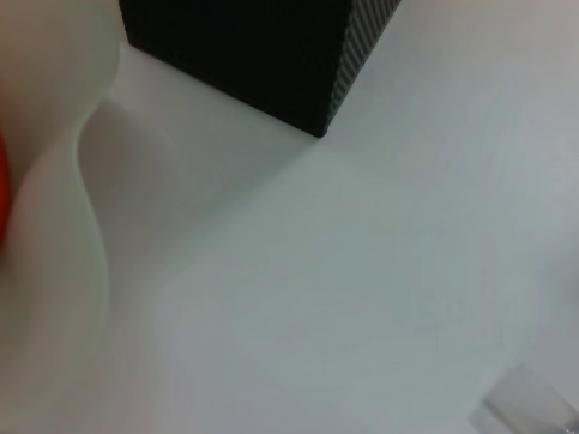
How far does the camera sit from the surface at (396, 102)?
roughly 9.3 inches
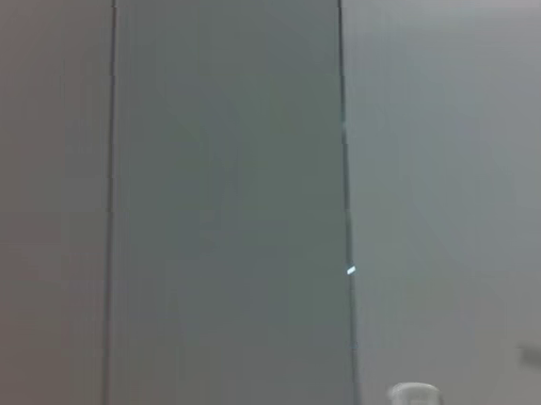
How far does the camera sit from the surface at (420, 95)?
roughly 30.9 inches
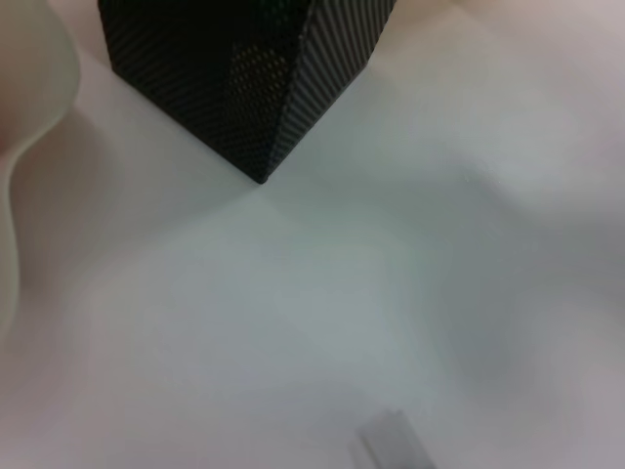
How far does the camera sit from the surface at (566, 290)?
roughly 8.7 inches
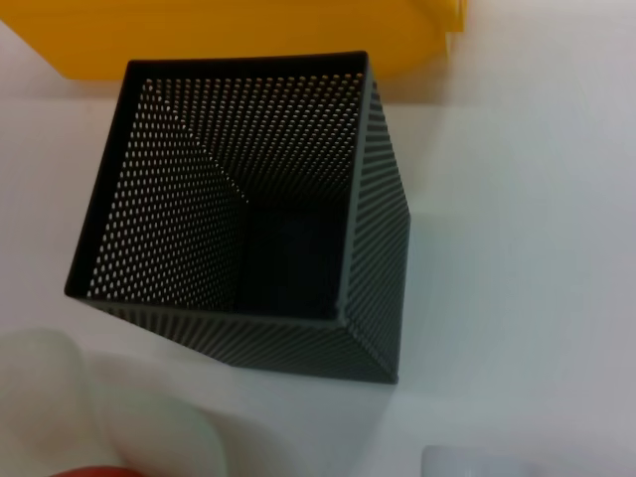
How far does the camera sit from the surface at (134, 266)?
roughly 7.2 inches
